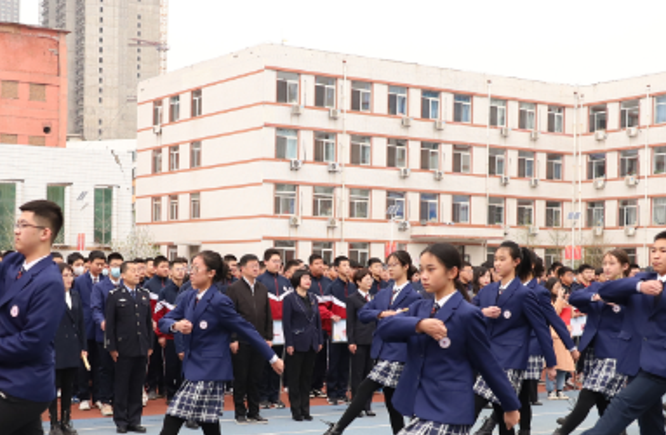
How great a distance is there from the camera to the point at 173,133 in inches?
2277

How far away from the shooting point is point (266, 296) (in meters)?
13.4

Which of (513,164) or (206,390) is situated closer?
(206,390)

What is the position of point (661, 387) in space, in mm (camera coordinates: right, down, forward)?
(2407, 1252, 7701)

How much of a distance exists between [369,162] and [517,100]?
395 inches

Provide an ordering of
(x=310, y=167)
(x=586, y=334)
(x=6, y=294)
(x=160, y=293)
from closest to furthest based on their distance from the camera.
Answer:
(x=6, y=294) → (x=586, y=334) → (x=160, y=293) → (x=310, y=167)

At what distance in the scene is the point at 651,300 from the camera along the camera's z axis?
833 cm

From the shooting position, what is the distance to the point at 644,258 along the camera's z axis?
5498 centimetres

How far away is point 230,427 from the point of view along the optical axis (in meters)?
12.6

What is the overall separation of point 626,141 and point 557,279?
42307mm

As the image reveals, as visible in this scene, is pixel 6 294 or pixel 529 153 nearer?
pixel 6 294

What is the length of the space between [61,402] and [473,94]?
47.0m

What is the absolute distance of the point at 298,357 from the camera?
45.9 ft

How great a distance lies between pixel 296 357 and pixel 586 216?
47.7m

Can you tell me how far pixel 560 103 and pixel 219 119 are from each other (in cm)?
1952

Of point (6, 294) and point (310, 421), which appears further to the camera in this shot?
point (310, 421)

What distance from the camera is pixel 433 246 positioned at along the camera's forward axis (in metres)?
6.32

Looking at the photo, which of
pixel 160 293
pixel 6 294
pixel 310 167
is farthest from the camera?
pixel 310 167

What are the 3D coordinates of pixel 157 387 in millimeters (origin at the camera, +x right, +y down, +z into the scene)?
(-2773, 2673, 15991)

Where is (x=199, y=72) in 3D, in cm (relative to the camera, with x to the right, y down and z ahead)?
(-721, -775, 5545)

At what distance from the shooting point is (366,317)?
14.0 metres

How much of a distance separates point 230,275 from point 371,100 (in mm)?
43216

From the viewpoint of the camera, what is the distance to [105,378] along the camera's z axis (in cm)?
1415
